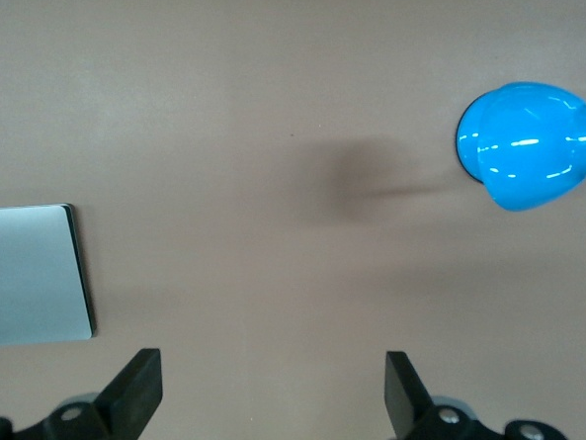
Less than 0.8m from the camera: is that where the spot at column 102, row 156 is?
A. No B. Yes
B
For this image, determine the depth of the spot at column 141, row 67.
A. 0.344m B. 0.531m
B
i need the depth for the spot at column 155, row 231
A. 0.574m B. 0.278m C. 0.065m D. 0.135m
A
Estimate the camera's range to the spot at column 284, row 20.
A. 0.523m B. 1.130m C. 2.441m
A
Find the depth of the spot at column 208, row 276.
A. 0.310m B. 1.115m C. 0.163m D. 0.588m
D
